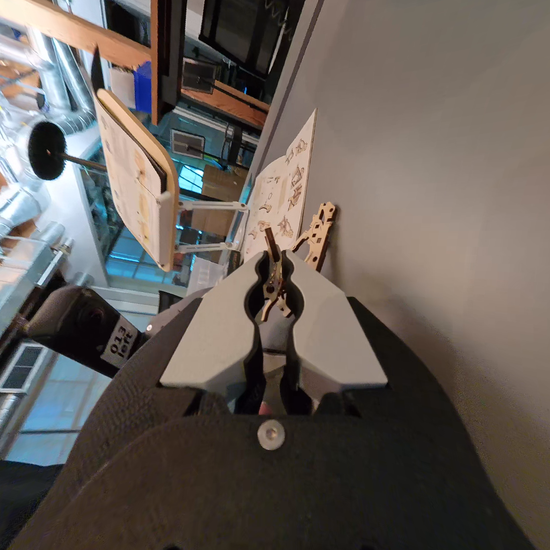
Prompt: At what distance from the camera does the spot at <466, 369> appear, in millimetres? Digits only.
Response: 79

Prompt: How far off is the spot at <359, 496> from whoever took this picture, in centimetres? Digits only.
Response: 4.1

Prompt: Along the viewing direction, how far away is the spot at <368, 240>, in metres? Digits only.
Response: 0.139

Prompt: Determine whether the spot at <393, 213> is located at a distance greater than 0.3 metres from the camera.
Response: no

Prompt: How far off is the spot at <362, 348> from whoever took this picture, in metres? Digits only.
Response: 0.073

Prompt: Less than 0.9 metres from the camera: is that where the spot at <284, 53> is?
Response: no

